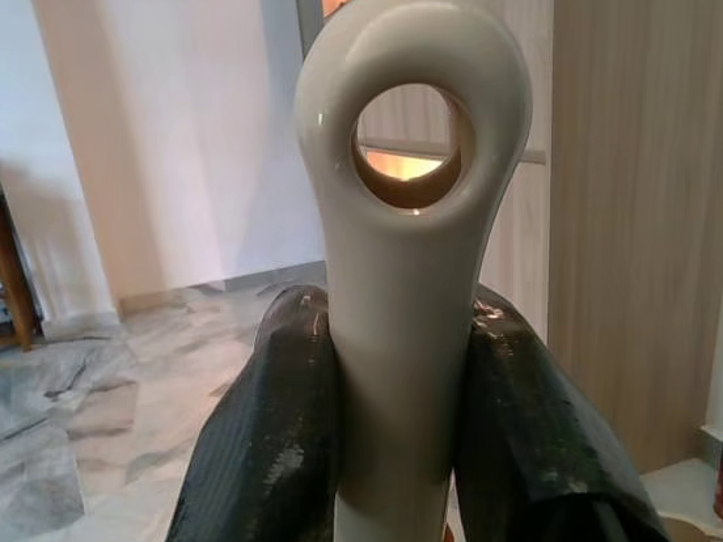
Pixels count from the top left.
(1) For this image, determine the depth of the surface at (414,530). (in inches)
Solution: ~3.4 inches
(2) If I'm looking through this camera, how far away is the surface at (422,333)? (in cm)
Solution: ~6.9 centimetres
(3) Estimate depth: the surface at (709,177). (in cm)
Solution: ~101.6 centimetres
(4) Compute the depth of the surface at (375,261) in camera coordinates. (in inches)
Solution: ~2.6 inches
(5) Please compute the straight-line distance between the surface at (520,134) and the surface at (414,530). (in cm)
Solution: ~6.4 centimetres
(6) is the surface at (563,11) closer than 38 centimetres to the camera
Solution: no
